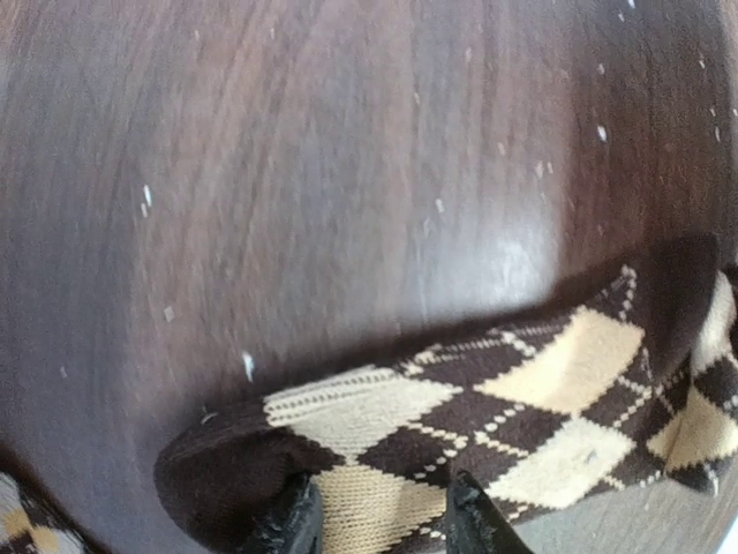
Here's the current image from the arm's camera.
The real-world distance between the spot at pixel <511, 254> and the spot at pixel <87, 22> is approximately 5.4 inches.
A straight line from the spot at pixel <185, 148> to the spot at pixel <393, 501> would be 4.1 inches long.
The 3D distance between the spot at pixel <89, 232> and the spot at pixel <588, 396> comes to 5.6 inches.
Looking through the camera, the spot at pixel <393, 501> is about 3.6 inches away.
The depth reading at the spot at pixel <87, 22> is 2.8 inches.
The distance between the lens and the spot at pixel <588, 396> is 3.9 inches.
